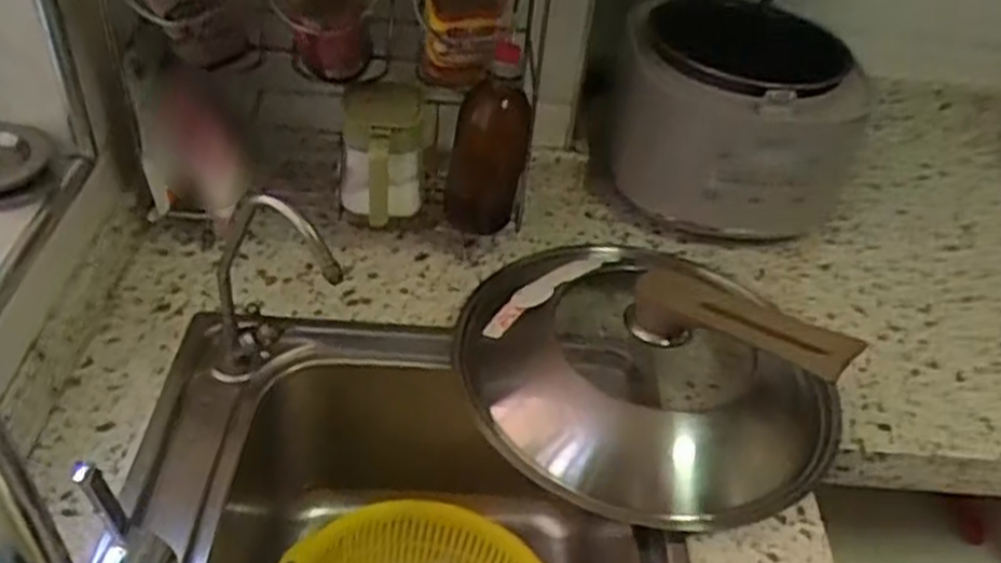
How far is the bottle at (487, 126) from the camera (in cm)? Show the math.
Opposite edges: (510, 40), (476, 234)
True size ≈ 17.3 cm
Size in pixels = √((510 − 476)² + (234 − 40)²) = 197 px
Focal length ≈ 860 px
Distance = focal length × true size / size in pixels = 860 × 17.3 / 197 = 75.5 cm
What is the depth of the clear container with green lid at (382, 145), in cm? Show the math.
Opposite edges: (386, 82), (380, 227)
True size ≈ 13.0 cm
Size in pixels = √((386 − 380)² + (227 − 82)²) = 145 px
Distance = focal length × true size / size in pixels = 860 × 13.0 / 145 = 77.1 cm
